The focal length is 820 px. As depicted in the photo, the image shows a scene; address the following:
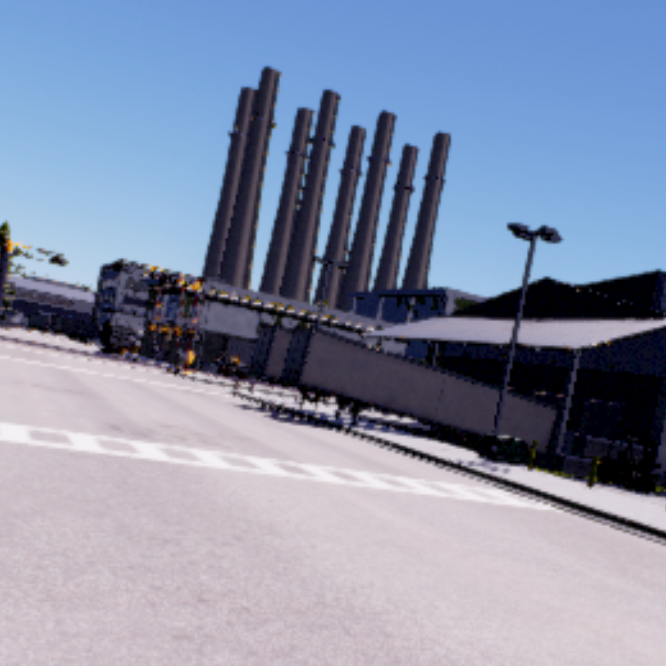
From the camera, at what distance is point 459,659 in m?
7.40

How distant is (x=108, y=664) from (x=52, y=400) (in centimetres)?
2213

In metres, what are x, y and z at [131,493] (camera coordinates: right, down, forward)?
(-3.17, 2.65, 13.23)

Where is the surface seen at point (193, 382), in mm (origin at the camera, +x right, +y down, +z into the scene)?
(-10314, 4292, 63440)

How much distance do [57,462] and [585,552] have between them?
1000cm

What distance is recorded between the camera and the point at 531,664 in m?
7.58

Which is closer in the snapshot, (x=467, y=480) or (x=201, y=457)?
(x=201, y=457)

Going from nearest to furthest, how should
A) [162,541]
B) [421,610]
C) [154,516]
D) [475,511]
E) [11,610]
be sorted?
[11,610], [421,610], [162,541], [154,516], [475,511]

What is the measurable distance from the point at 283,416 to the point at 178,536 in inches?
1230

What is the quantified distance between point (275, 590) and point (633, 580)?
729 centimetres

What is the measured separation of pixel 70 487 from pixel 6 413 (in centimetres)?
930

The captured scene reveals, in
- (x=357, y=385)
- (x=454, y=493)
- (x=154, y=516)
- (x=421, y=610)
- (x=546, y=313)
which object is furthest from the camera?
(x=546, y=313)

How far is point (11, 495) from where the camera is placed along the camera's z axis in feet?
37.7

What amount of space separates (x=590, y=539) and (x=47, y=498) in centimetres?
1125

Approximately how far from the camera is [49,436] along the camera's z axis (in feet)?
59.9

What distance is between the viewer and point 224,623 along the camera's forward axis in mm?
7396

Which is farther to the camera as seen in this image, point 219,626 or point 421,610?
point 421,610

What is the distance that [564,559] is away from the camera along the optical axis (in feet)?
45.7

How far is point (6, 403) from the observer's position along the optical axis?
23.6 metres

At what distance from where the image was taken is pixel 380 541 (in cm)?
1267

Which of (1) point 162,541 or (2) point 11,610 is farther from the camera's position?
(1) point 162,541

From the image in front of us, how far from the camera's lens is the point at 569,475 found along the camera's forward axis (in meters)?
34.1

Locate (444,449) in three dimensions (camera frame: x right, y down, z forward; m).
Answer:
(4.90, 5.23, 34.77)
